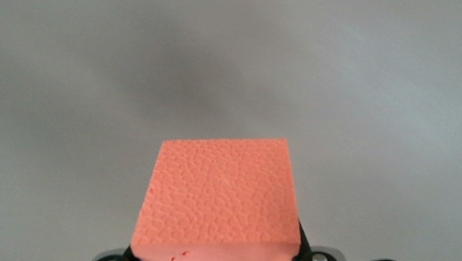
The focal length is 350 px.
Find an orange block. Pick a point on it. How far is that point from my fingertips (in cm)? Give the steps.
Where the fingertips would meet: pixel (223, 227), depth ~ 16.4 cm
Orange block: pixel (215, 240), depth ~ 11.7 cm
Forward = object depth - fingertip depth = 11.7 - 16.4 = -4.7 cm
Right of the fingertips ~ 0.0 cm
Down from the fingertips ~ -1.2 cm
Total distance = sqrt(forward**2 + right**2 + down**2) = sqrt((-4.7)**2 + 0.0**2 + (-1.2)**2) = 4.9 cm
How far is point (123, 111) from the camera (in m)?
0.360
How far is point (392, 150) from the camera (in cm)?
33.3
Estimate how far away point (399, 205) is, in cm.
34.3
